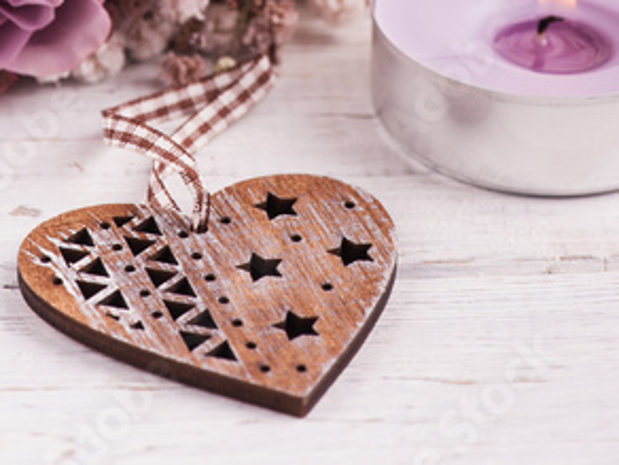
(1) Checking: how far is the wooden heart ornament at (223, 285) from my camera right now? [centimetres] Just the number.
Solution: 27.7
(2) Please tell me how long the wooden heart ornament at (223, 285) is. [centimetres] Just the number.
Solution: 4.6
